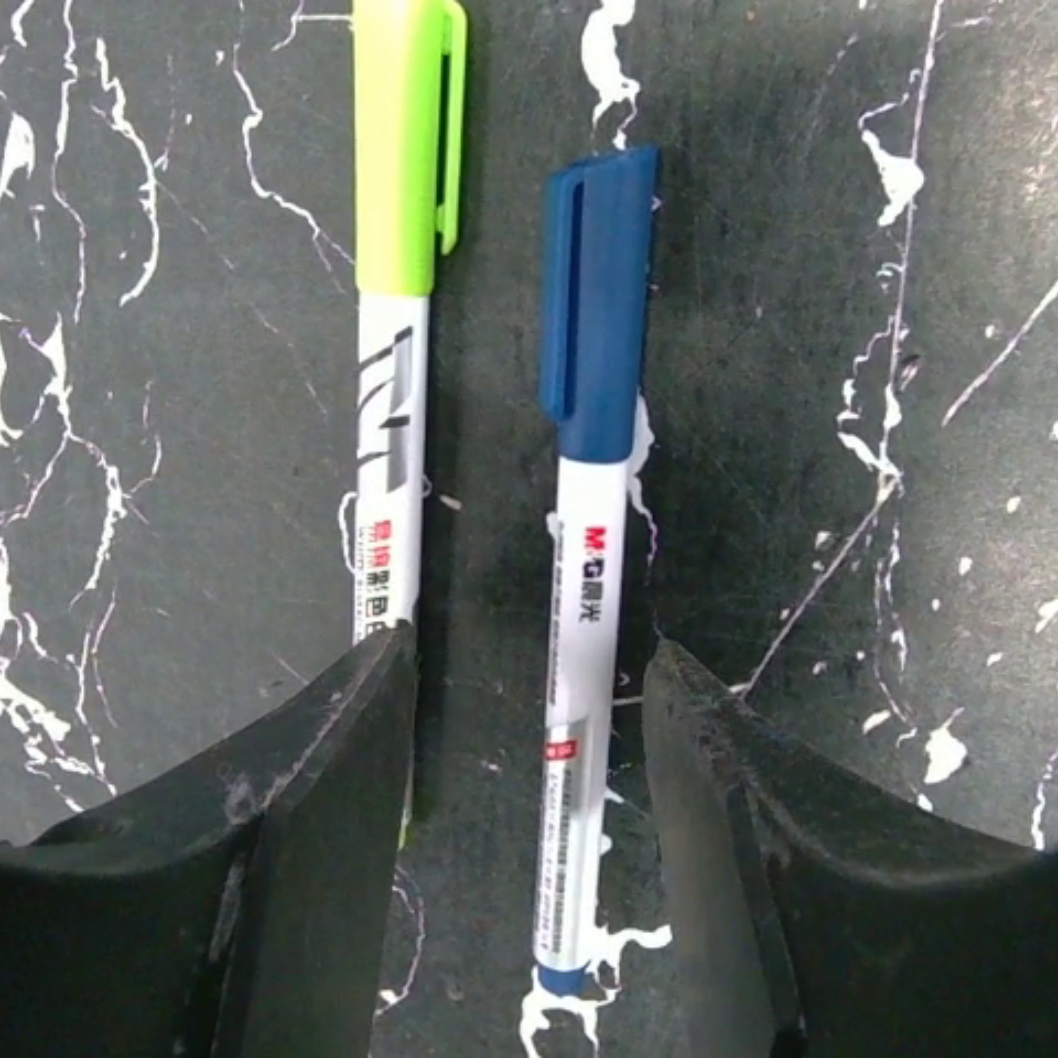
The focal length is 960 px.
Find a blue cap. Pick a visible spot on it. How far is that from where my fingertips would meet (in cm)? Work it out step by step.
Where the fingertips would meet: at (525, 658), depth: about 14.9 cm
Blue cap: at (598, 199), depth: about 12.0 cm
Forward = object depth - fingertip depth = 12.0 - 14.9 = -2.9 cm
Right of the fingertips: about 1.0 cm
Down from the fingertips: about -6.2 cm
Straight-line distance = sqrt(forward^2 + right^2 + down^2) = sqrt((-2.9)^2 + 1.0^2 + (-6.2)^2) = 6.9 cm
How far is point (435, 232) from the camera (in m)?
0.135
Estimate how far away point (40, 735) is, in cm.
20.4
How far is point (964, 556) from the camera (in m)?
0.132
